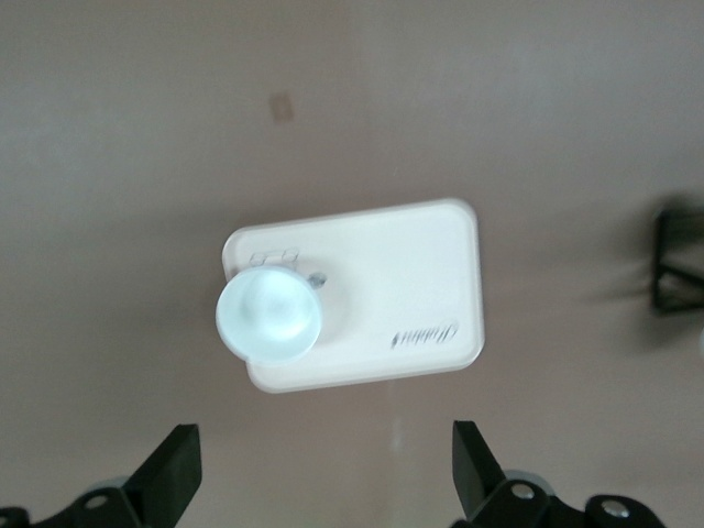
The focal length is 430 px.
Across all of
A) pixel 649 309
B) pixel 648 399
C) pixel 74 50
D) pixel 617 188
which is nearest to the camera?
pixel 74 50

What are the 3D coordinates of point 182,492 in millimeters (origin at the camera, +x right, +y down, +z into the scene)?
(-55, 71, 135)

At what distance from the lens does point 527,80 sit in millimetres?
473

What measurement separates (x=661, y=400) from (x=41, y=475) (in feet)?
2.93

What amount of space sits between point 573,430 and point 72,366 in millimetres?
699

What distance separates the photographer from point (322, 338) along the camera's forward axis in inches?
21.96

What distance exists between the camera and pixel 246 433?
59.8cm

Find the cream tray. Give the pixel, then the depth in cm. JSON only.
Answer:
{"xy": [418, 275], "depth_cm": 53.4}

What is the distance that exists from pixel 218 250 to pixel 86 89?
8.94 inches

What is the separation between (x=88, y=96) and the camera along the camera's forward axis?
47.4 cm

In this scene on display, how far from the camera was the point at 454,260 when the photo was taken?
528 mm

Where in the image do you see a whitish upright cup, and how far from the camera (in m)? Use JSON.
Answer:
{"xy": [270, 316], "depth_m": 0.531}

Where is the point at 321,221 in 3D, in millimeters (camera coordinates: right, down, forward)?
(-41, -57, 515)

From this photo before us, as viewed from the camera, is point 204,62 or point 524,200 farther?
point 524,200

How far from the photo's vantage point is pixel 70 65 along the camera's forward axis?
46.5cm

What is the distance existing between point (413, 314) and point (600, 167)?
0.930ft

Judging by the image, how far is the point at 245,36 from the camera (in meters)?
0.46

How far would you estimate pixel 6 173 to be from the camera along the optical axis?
497mm

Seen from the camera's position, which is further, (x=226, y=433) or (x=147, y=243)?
(x=226, y=433)
